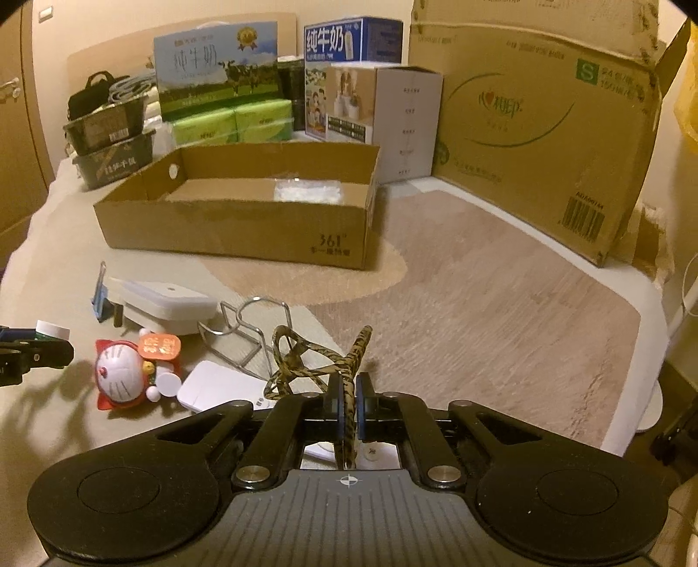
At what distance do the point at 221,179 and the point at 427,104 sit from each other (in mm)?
344

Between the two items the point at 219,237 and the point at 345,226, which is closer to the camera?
the point at 345,226

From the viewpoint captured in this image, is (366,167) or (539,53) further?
(366,167)

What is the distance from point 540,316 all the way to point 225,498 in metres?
0.294

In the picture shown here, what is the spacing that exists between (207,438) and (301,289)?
222mm

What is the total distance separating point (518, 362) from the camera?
228mm

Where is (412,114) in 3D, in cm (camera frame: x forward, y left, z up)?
(41.3, -9.3, 27.3)

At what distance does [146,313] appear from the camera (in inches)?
7.78

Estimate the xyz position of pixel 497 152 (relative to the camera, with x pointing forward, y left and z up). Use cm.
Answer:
(39.1, -20.9, 21.0)

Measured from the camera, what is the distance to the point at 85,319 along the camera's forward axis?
24.4cm

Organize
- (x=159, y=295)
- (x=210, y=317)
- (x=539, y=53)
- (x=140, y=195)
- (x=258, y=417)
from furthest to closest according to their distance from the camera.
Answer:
1. (x=140, y=195)
2. (x=539, y=53)
3. (x=210, y=317)
4. (x=159, y=295)
5. (x=258, y=417)

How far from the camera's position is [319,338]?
24.4 cm

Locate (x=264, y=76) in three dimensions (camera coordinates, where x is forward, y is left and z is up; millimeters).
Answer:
(573, 184, 493)

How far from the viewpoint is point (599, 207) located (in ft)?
0.982

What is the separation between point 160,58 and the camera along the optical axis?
0.422 meters

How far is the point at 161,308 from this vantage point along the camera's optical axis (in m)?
0.191

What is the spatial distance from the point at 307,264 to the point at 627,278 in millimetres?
409

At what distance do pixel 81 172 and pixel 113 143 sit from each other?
99 mm

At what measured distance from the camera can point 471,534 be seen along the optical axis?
0.131 feet

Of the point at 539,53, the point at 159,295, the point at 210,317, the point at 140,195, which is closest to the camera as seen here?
the point at 159,295

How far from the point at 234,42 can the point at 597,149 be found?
0.674 meters

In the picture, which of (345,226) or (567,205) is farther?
(567,205)

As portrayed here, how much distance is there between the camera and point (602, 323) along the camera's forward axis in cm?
25.7
